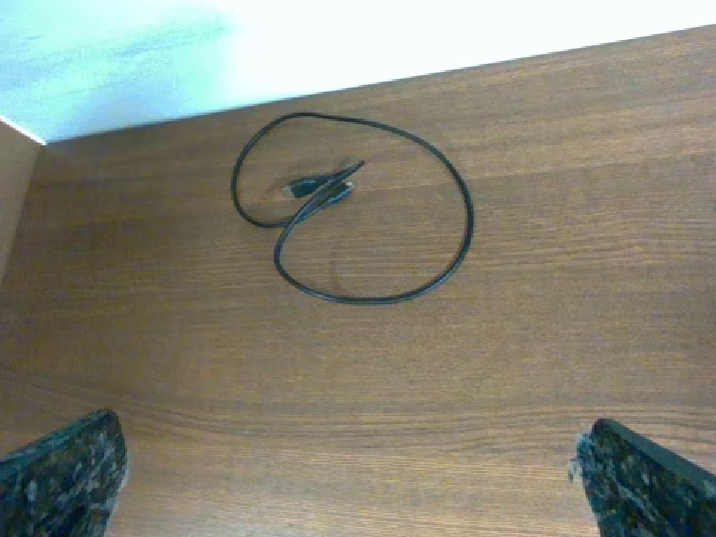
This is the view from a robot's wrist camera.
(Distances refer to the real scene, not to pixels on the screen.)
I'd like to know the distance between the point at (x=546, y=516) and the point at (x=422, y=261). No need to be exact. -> Approximately 26 cm.
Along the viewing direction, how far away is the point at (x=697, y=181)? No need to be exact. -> Approximately 45 cm.
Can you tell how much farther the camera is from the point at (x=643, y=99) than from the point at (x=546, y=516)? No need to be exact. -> Approximately 9 cm.
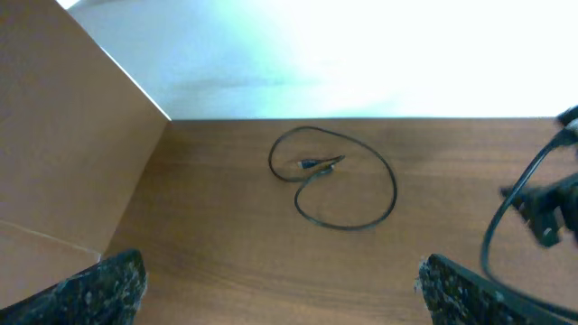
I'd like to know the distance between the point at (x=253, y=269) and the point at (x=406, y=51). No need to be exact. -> Approximately 51 cm.
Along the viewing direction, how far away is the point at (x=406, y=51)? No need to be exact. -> Approximately 53 cm.
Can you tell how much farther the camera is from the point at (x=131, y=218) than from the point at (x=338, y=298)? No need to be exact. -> Approximately 22 cm.
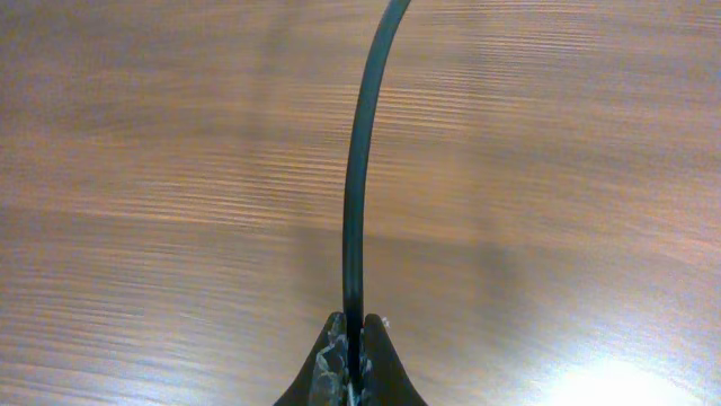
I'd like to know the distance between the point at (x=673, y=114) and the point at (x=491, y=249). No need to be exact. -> Approximately 9 cm.
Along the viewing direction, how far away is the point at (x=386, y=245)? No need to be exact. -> Approximately 15 cm.
